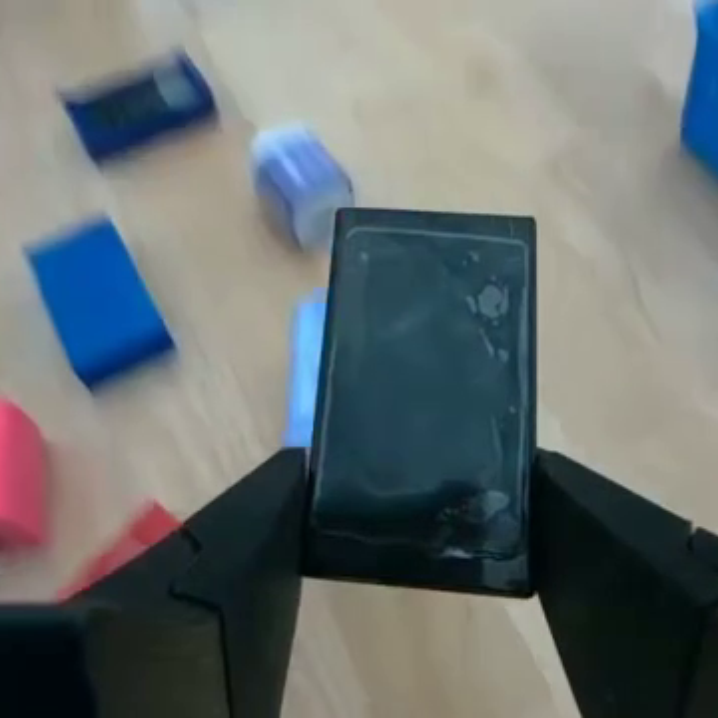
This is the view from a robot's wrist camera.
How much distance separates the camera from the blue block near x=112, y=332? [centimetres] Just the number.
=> 22.2
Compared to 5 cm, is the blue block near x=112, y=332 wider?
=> no
